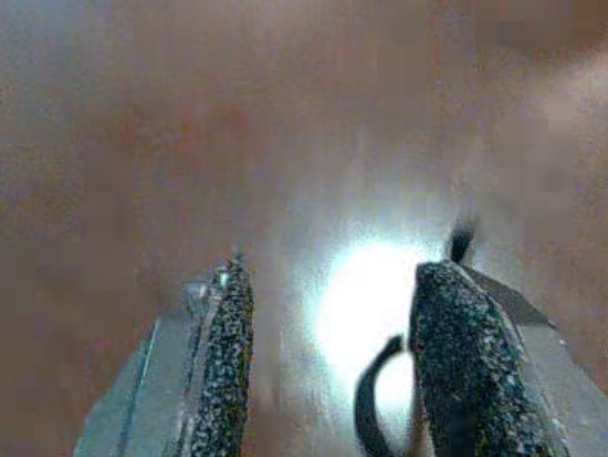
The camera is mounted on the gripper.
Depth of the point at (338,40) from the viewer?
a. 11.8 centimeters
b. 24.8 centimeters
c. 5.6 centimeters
b
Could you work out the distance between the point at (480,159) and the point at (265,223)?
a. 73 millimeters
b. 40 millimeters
a
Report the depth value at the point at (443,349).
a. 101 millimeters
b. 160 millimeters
a
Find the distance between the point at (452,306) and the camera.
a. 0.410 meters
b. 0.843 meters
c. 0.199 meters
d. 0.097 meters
d
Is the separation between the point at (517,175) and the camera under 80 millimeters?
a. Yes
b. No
b
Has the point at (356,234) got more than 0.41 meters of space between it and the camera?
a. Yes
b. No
b
